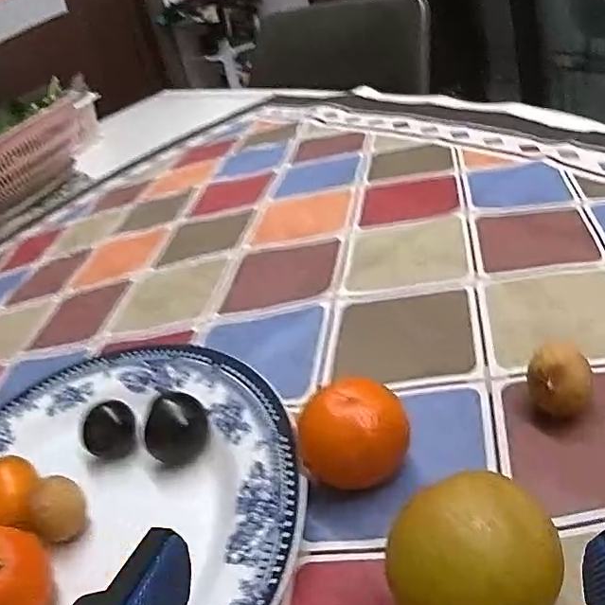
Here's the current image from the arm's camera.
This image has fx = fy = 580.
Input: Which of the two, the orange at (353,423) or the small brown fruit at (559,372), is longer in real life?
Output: orange
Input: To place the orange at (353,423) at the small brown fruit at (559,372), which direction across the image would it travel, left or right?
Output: right
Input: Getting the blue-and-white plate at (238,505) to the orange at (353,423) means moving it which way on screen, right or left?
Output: right
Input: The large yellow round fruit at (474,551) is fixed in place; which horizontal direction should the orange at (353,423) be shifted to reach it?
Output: right
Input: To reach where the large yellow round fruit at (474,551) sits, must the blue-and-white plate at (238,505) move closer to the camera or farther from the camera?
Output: closer
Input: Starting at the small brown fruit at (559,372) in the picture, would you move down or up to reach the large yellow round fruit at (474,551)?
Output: down
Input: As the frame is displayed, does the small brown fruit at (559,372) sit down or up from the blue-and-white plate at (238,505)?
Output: up
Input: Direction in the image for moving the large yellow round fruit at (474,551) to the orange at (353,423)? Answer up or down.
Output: up
